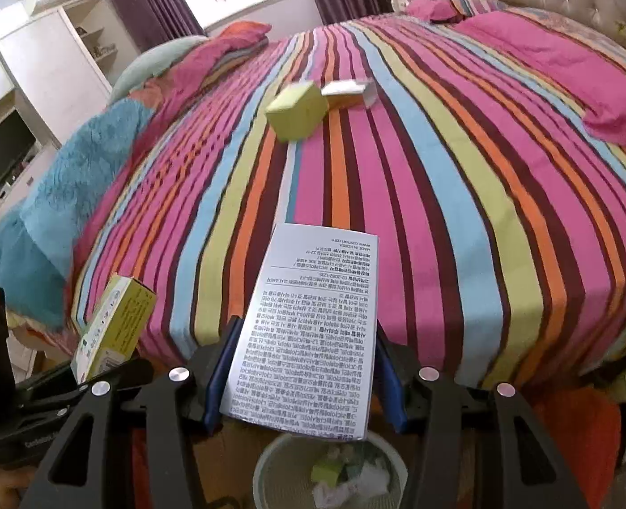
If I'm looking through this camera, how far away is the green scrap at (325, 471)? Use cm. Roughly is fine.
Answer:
42 centimeters
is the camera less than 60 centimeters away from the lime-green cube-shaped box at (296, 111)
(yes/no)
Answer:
yes
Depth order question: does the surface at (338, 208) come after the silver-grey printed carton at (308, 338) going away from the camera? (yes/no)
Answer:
yes
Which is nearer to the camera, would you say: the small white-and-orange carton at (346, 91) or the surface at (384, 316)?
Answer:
the surface at (384, 316)
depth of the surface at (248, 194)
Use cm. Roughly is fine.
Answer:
31 centimeters
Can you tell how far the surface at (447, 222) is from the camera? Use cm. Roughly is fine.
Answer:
20 centimeters
